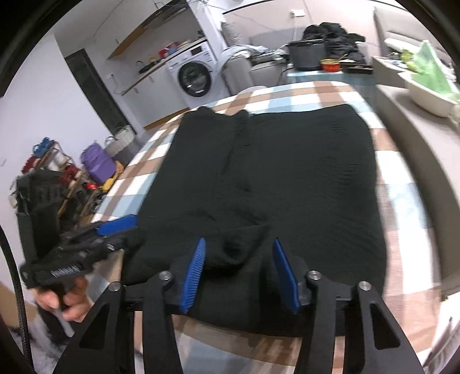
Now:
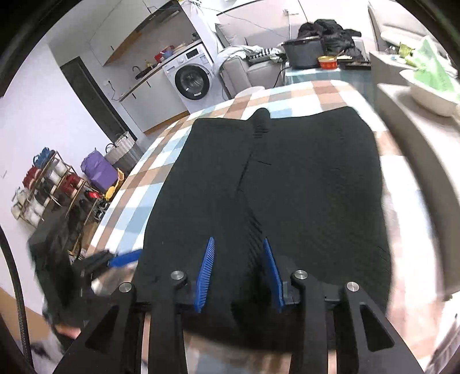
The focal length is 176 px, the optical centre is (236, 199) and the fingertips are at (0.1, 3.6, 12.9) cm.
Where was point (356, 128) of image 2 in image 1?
[353, 124]
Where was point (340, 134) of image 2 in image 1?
[336, 129]
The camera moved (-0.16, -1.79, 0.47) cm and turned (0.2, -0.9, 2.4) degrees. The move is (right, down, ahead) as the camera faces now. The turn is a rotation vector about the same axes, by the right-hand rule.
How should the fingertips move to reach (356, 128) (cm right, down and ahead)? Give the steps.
Match in image 1: (353, 124)
Lens distortion: too large to triangulate
Depth by eye ~ 20.9 cm
Right of the camera ~ 18.4 cm
Down from the camera ~ -10.9 cm
Offset = (right, down, depth) - fingertips = (18.4, -10.9, 20.9) - (0.1, 3.6, 12.9) = (18.3, -14.5, 8.0) cm
Between the fingers? no
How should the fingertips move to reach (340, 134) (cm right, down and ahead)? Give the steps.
Match in image 1: (336, 129)
Lens distortion: too large to triangulate
Depth by eye ~ 21.6 cm
Right of the camera ~ 15.4 cm
Down from the camera ~ -9.6 cm
Offset = (right, down, depth) - fingertips = (15.4, -9.6, 21.6) - (0.1, 3.6, 12.9) = (15.3, -13.2, 8.7) cm
Between the fingers? no
